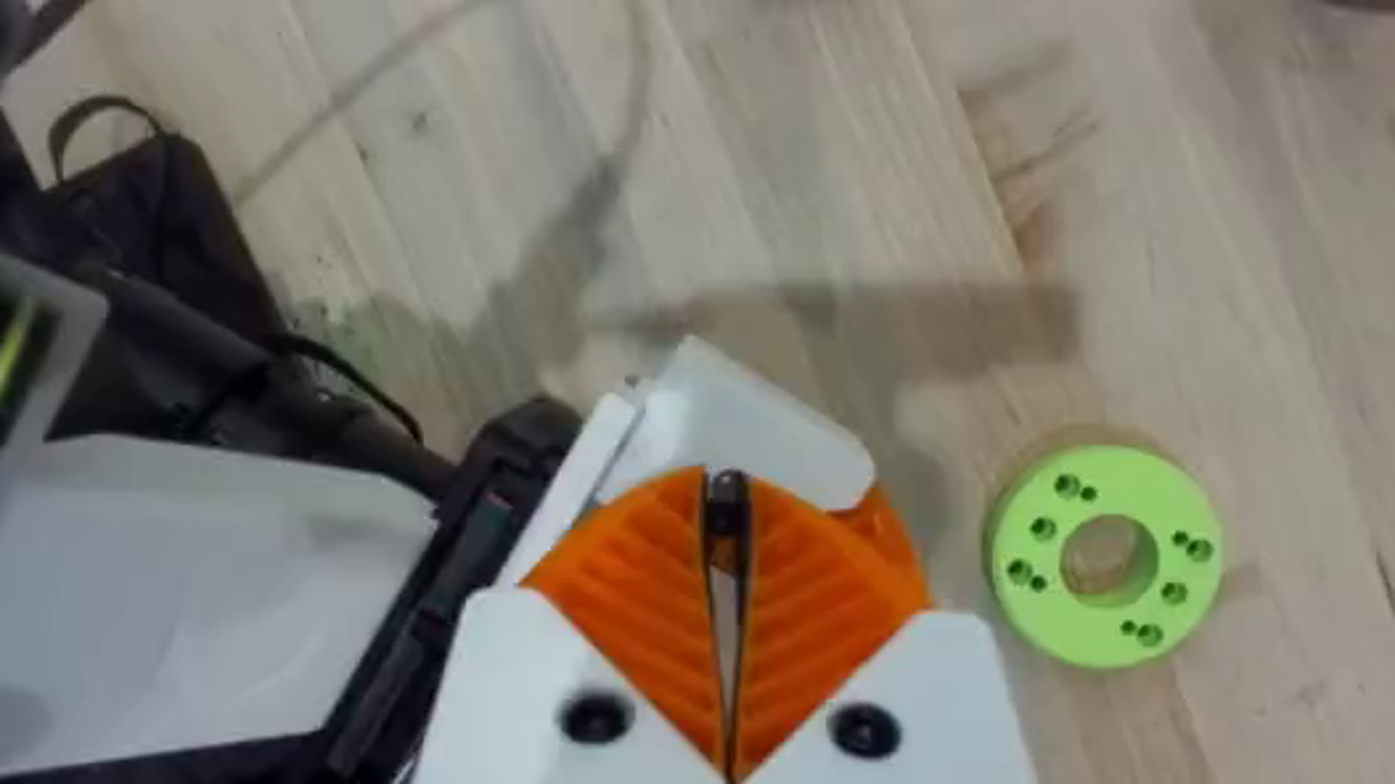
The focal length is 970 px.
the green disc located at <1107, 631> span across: 9.2 cm.
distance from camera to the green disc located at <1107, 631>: 39.0 cm.
